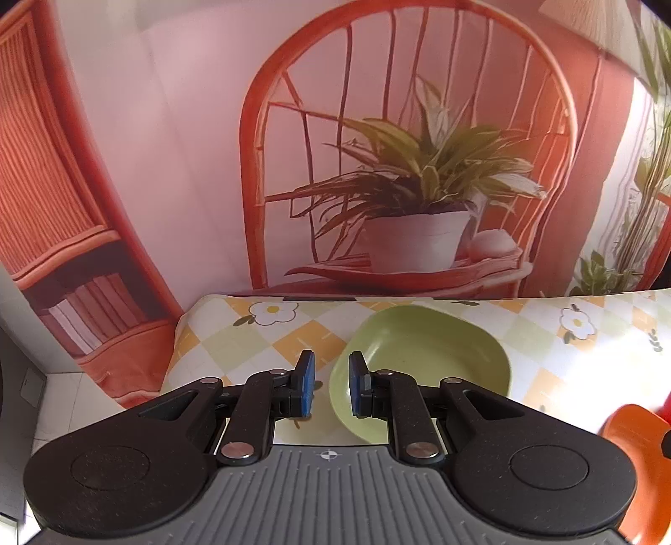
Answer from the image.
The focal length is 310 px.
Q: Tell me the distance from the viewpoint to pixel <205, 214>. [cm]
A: It's 33.3 centimeters away.
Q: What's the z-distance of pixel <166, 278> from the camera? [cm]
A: Estimated at 37.7 centimeters.
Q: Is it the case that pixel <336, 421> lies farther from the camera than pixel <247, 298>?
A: nope
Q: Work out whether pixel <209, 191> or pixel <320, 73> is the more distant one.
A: Pixel <209, 191> is further.
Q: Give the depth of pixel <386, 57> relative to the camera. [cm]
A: Pixel <386, 57> sits about 22.7 centimeters away.
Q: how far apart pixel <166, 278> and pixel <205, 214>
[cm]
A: Around 11.5 centimeters.
